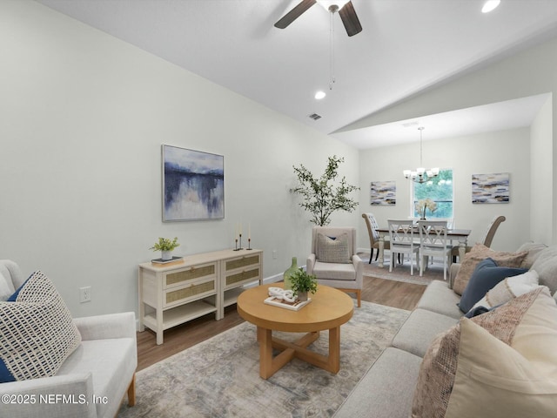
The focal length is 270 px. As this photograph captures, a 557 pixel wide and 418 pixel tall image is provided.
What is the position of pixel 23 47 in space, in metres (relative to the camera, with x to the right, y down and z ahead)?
(-1.95, -1.24, 2.06)

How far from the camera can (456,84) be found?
4.29m

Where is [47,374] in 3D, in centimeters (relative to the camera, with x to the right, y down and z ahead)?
(-96, 69, 112)

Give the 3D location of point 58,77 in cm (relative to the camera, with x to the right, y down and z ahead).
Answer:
(-182, -109, 222)

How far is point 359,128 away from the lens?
532 centimetres

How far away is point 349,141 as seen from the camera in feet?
20.6

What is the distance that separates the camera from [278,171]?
4.44m

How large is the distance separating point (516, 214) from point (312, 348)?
531 centimetres

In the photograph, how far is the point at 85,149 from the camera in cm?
237

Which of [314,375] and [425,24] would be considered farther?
[425,24]

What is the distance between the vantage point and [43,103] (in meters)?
2.15

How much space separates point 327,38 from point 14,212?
3.37 m

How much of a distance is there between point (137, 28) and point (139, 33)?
0.20 feet

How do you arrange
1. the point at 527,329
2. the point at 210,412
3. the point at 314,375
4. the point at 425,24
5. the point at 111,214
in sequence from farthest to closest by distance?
the point at 425,24 → the point at 111,214 → the point at 314,375 → the point at 210,412 → the point at 527,329

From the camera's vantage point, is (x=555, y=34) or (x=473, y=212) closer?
(x=555, y=34)

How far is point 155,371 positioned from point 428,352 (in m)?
1.91

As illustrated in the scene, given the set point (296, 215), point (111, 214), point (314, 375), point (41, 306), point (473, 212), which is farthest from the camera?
point (473, 212)

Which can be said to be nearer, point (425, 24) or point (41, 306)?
point (41, 306)

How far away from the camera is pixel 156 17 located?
7.95 ft

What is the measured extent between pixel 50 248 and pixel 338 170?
17.5 feet

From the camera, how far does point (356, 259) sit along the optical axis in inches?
133

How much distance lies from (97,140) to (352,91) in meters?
3.48

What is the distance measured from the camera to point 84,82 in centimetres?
236
